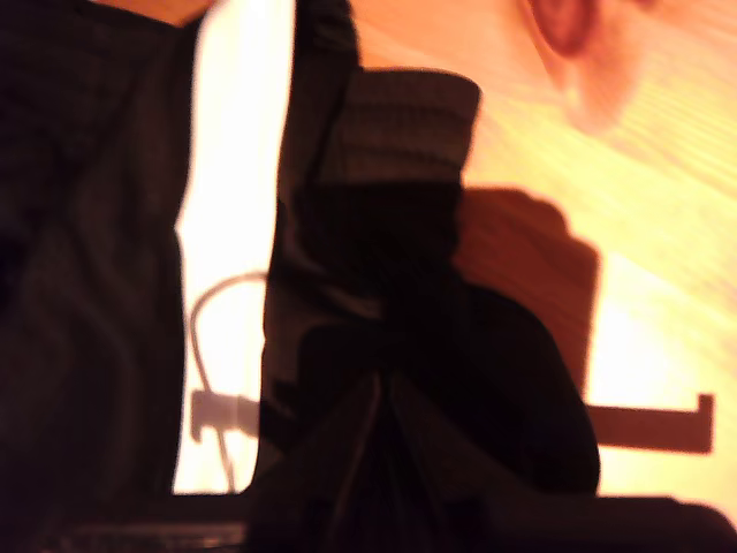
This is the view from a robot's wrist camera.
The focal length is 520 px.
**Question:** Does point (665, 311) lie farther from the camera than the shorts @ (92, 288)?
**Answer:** No.

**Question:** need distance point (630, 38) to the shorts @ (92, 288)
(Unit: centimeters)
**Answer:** 23.6 centimeters.

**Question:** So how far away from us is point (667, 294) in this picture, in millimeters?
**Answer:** 184 millimeters.

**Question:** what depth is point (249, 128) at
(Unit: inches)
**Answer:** 8.2 inches.

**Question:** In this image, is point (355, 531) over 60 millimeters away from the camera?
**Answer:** Yes.

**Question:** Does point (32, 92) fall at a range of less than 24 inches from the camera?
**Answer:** Yes.

